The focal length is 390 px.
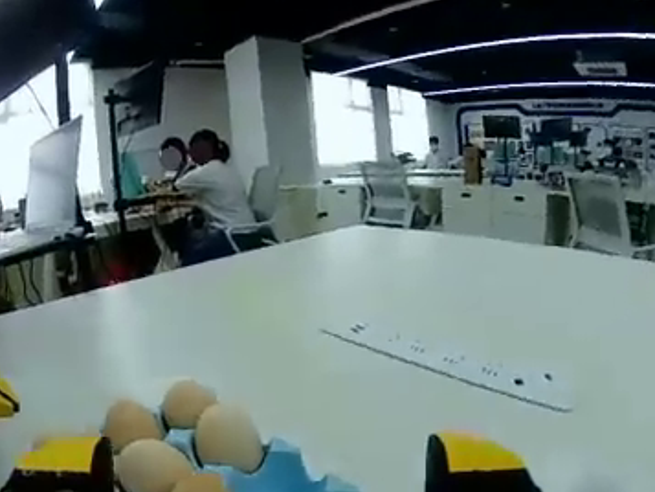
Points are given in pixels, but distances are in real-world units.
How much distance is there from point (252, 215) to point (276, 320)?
1805 millimetres

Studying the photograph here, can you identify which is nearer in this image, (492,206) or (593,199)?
(593,199)

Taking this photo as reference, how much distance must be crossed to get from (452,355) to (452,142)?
20.628ft

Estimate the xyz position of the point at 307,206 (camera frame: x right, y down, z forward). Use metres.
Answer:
(-0.191, -0.381, 3.724)

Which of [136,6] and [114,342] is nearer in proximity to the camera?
[114,342]

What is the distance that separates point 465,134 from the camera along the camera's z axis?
5.928m

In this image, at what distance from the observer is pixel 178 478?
0.528 ft

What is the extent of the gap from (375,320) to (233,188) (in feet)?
6.141

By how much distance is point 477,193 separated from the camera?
249.4 centimetres

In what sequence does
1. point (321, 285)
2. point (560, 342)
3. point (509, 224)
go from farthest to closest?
1. point (509, 224)
2. point (321, 285)
3. point (560, 342)

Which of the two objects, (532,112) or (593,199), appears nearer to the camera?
(593,199)

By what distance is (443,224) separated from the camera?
9.041 ft

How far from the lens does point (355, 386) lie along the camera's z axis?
32.7 centimetres

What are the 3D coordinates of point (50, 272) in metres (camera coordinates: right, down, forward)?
(-1.480, 0.134, 1.691)

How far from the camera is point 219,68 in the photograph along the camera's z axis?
4.679 metres

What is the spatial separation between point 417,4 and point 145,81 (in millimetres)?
3109

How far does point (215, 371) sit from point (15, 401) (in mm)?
206

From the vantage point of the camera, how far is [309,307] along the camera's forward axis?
0.528 meters

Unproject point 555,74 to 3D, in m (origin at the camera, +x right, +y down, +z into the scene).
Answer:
(3.529, -2.569, 4.700)

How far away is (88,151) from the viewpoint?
367.9cm

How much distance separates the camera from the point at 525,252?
0.750m

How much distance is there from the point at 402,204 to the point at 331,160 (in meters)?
2.818

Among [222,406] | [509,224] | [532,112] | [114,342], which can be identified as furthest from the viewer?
[532,112]
